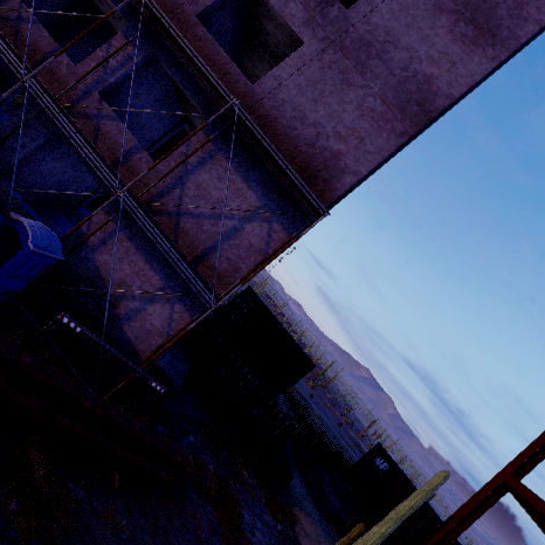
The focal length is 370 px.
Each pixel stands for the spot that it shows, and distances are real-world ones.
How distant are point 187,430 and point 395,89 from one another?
14153 mm

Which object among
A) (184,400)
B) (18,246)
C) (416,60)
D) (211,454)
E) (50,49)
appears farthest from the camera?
(184,400)

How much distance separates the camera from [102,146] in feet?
36.3

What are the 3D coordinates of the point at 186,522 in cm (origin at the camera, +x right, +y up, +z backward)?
(-238, -666, -1066)

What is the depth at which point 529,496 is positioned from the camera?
12.5 metres

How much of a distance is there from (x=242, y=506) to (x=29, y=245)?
39.4 feet

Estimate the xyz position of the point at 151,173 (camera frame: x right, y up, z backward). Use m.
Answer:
(-3.85, 3.16, -11.30)

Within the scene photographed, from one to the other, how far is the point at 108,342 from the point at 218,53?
9.81m

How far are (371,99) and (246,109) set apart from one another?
4.09m

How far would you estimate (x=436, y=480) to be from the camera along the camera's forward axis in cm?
1179

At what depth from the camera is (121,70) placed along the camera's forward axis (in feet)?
36.0

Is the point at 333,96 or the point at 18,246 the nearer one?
the point at 18,246

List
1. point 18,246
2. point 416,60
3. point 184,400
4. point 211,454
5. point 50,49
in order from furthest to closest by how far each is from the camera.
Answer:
1. point 184,400
2. point 211,454
3. point 416,60
4. point 50,49
5. point 18,246

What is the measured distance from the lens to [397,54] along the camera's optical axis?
39.4 ft

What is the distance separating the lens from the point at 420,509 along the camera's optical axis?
21.0 m

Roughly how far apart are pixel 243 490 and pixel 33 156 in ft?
48.6

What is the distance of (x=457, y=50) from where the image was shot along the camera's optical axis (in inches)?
482

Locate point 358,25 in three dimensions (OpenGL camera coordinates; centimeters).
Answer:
(280, 813, -1179)

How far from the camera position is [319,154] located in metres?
11.9

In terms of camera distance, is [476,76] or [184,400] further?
[184,400]

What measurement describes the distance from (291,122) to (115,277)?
748 cm

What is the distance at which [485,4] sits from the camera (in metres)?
12.2
